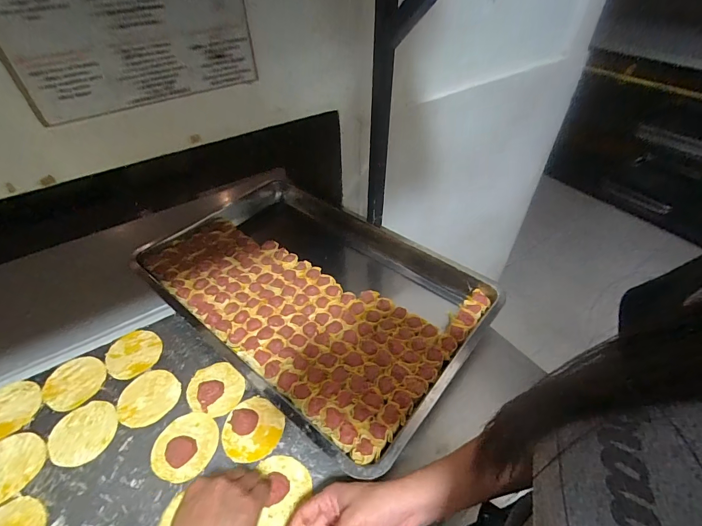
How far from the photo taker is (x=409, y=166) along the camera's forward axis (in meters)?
0.951

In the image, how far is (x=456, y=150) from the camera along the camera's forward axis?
3.186ft

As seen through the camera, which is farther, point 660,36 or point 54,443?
point 660,36

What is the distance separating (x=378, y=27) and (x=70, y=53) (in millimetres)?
409

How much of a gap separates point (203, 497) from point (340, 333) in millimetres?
284

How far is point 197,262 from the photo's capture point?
69.2 cm

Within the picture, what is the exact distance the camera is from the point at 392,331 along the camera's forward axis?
22.90 inches

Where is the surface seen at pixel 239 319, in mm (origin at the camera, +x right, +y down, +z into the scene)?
(-183, 93, 597)

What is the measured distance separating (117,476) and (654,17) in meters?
1.538

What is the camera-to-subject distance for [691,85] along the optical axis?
4.557 ft

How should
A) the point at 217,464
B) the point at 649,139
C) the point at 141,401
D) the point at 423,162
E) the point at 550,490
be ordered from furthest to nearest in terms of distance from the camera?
the point at 649,139, the point at 423,162, the point at 141,401, the point at 217,464, the point at 550,490

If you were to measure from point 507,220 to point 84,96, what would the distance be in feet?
4.260

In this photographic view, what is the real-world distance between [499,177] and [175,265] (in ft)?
3.233

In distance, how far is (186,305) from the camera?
2.040 feet

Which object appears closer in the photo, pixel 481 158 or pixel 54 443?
pixel 54 443

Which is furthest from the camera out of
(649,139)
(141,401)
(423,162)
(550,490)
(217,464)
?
(649,139)

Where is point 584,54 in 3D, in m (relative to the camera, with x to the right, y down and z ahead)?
(0.587, -0.523, 0.916)

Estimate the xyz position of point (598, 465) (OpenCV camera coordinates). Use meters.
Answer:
(0.125, 0.102, 0.183)

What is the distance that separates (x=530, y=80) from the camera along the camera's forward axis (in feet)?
2.879

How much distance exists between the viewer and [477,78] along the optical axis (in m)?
0.769

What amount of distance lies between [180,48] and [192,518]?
52.3cm

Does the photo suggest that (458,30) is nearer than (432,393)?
No

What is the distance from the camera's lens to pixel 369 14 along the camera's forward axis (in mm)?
547
